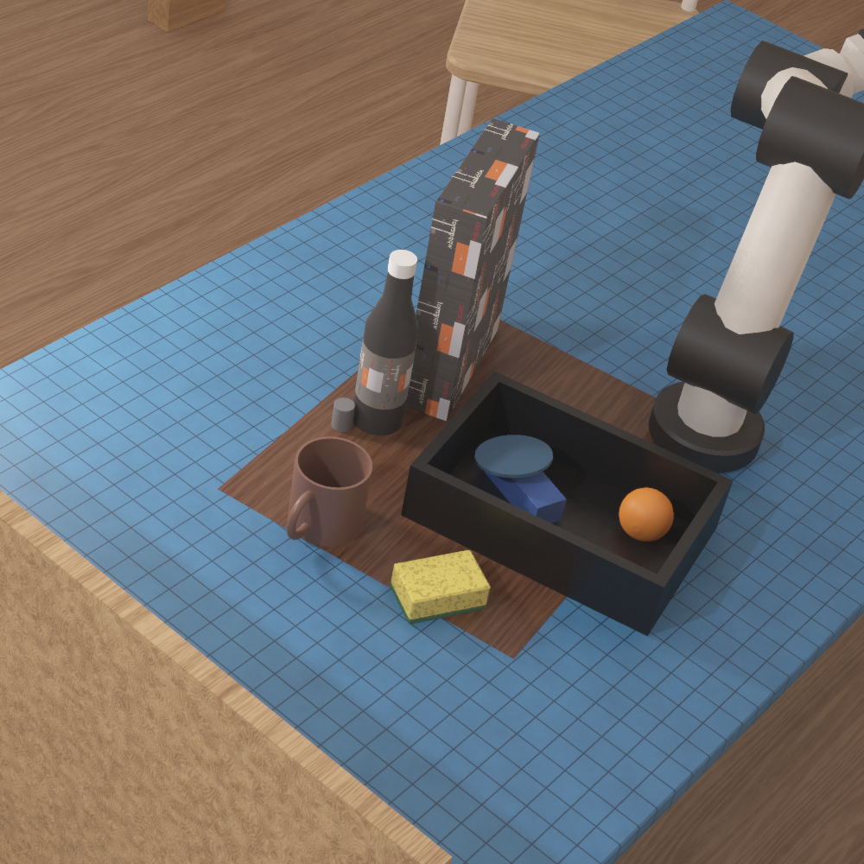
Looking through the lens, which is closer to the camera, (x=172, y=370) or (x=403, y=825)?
(x=403, y=825)

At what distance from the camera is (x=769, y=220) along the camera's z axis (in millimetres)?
1955

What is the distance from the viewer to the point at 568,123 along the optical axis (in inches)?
102.91

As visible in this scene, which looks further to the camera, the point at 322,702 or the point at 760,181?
the point at 760,181

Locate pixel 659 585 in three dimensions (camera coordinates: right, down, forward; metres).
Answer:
(0.233, 0.157, 1.809)

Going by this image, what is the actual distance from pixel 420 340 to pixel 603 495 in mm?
272

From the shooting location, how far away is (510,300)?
2266mm

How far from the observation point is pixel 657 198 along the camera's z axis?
2497mm

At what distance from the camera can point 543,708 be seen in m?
1.762

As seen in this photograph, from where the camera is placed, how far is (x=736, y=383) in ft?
6.517

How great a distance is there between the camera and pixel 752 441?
2067mm

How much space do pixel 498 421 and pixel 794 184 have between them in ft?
1.403

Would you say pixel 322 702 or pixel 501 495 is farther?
pixel 501 495

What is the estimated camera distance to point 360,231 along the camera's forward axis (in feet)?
7.648

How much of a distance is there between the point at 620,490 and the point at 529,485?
12.7 centimetres

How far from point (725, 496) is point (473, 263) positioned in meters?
0.378

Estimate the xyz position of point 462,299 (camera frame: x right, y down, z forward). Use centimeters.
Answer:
(3.4, -14.7, 195.4)
